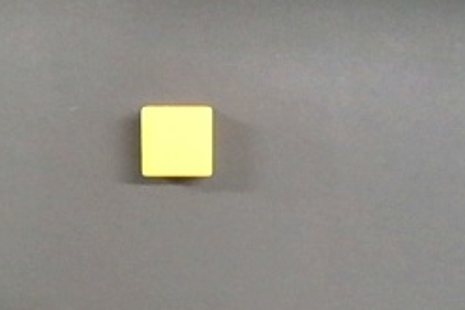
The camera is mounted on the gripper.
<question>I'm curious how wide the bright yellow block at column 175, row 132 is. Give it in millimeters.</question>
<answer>51 millimeters</answer>
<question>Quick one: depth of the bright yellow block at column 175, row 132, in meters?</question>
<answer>0.520 meters</answer>
